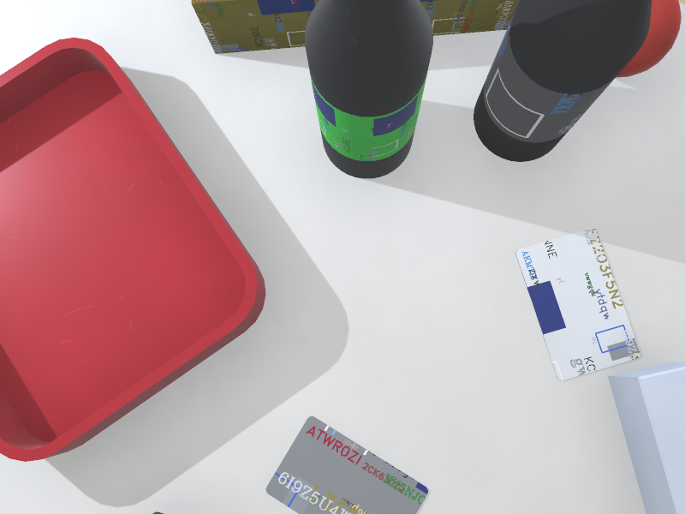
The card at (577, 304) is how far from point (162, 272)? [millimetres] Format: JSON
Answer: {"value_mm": 265}
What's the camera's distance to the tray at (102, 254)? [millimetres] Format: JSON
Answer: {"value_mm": 450}
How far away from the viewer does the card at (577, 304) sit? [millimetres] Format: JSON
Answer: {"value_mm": 438}
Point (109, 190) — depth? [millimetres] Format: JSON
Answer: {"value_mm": 456}
